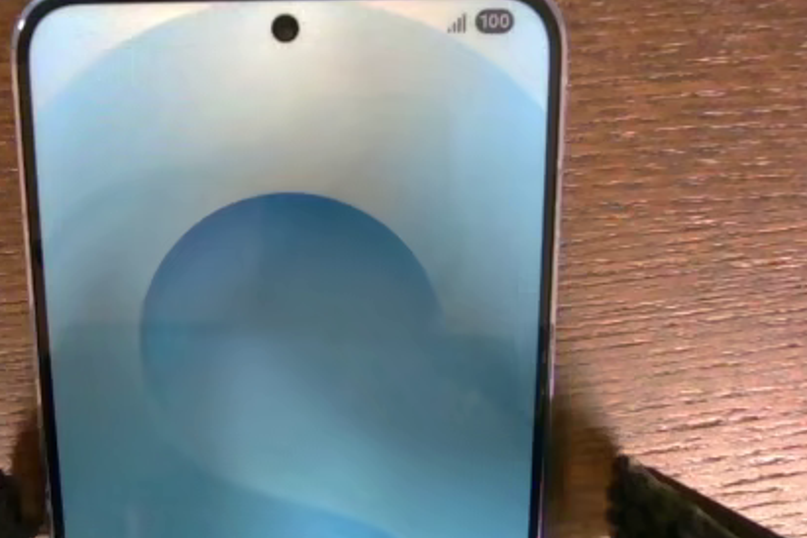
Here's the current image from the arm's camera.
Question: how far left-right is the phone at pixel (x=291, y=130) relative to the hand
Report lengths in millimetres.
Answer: Close to 3 millimeters to the left.

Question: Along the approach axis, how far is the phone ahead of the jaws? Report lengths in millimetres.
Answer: Around 12 millimeters to go.

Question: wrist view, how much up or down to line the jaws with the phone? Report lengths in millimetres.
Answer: Just 53 millimeters up.

